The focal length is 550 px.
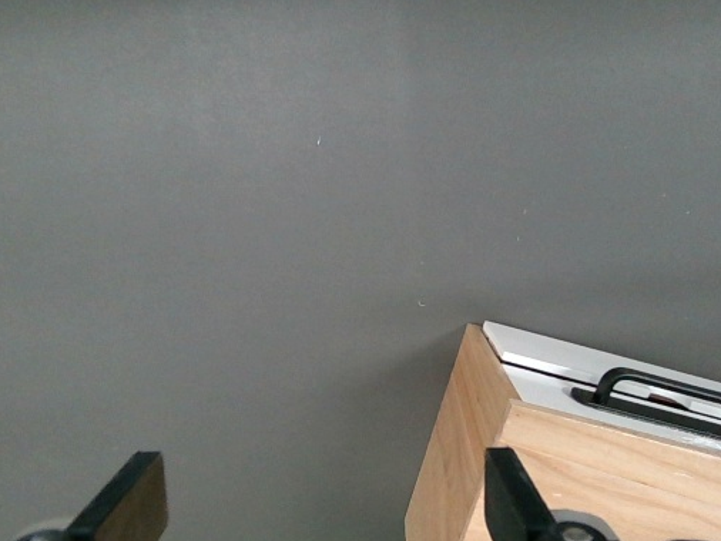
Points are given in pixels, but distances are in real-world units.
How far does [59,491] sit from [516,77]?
2.282 ft

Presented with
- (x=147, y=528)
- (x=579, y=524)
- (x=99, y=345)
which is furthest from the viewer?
(x=99, y=345)

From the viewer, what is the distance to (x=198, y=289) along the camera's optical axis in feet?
1.97

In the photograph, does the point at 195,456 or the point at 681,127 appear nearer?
the point at 681,127

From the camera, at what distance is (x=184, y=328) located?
0.61 m

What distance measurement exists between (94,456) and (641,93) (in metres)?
0.72

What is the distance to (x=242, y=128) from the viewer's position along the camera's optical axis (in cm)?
56.6

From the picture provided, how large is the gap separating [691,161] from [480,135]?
21.8cm

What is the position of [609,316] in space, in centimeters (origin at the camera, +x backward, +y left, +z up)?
(-59.4, -26.9, -5.0)

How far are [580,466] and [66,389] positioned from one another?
0.55 metres

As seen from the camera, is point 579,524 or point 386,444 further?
point 386,444

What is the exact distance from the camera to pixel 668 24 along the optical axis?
0.54 m

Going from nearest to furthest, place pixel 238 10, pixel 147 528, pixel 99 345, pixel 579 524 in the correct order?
1. pixel 579 524
2. pixel 147 528
3. pixel 238 10
4. pixel 99 345

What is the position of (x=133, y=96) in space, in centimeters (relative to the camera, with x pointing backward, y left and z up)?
(-56.2, 23.1, 17.8)

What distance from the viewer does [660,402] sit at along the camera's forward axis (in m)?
0.47

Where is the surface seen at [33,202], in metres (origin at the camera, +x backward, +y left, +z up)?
(-0.585, 0.348, 0.072)

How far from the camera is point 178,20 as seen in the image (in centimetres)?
54.7

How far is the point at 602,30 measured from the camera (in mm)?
540

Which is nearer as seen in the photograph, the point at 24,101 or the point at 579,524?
the point at 579,524

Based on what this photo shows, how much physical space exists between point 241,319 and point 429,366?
8.40 inches

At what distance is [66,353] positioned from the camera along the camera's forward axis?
617 mm

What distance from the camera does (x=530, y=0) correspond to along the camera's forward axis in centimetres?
53.6

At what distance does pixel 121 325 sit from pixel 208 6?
0.35 metres
